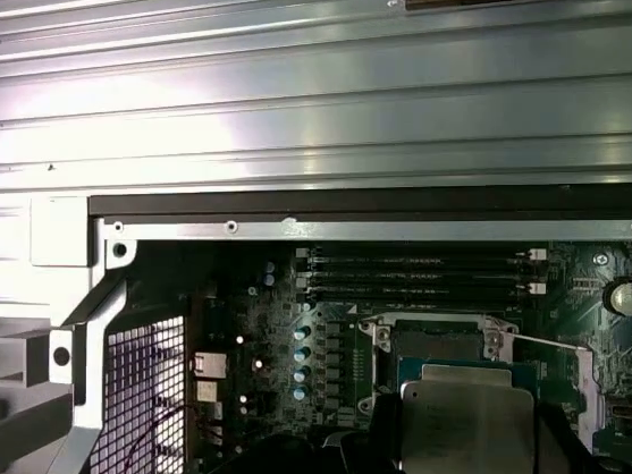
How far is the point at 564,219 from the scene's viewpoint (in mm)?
140

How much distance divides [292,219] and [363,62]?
202 millimetres

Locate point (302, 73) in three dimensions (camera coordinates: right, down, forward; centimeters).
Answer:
(-1.0, -12.0, 33.1)

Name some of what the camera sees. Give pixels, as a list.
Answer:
- raised wire lever [549,343]

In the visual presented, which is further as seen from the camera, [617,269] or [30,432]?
[30,432]

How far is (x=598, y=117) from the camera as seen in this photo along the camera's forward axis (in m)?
0.282

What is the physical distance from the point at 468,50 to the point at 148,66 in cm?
24.5

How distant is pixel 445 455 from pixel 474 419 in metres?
0.015

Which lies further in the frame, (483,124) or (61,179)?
(61,179)

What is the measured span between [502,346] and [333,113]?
0.632ft

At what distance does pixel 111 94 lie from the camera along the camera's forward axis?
37.1 cm

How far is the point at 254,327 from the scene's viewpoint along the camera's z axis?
1.032 ft

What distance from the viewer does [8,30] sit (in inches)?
15.80

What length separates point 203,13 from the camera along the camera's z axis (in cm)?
35.3

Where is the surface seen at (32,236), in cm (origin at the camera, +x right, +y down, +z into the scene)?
(-12.0, 0.0, 19.0)

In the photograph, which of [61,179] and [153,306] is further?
[61,179]

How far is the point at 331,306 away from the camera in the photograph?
0.300 m

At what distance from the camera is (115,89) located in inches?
14.58
